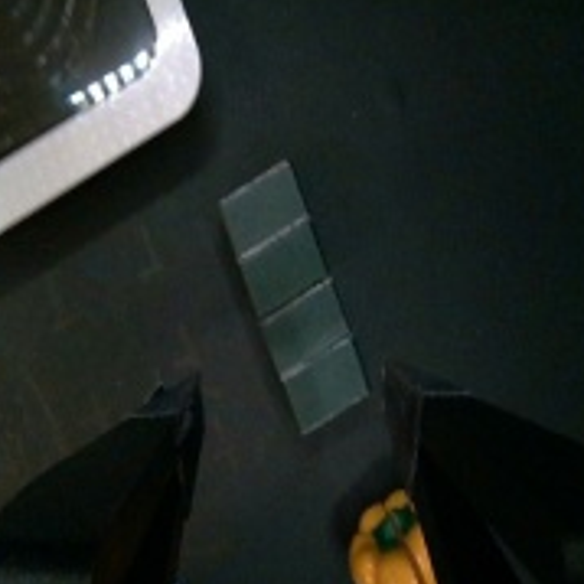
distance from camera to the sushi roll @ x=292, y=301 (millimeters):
231
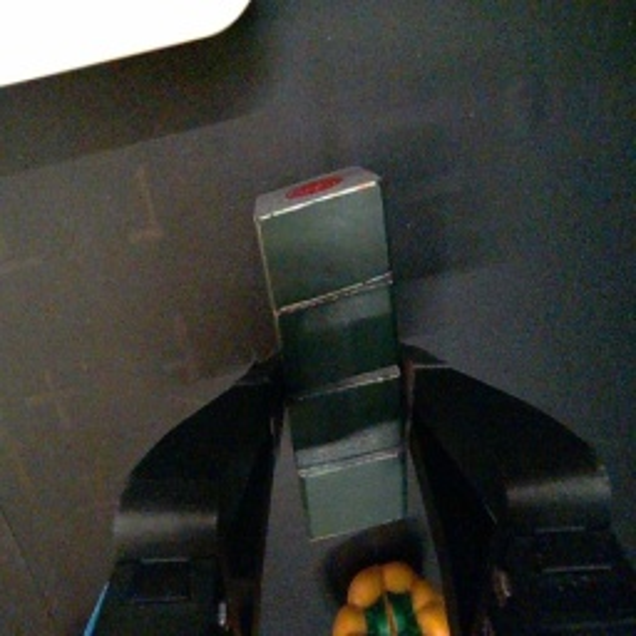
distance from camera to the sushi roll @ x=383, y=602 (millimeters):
173
